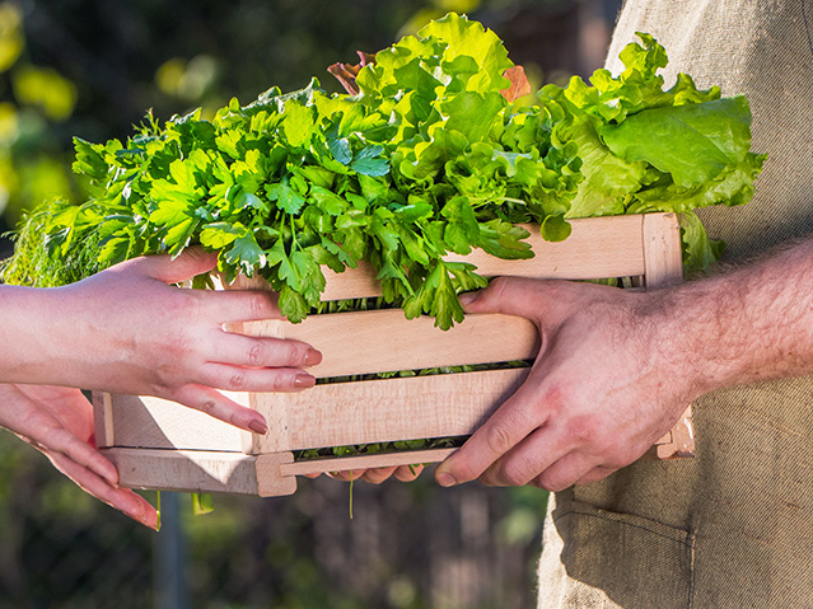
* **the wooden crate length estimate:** 15.0 inches
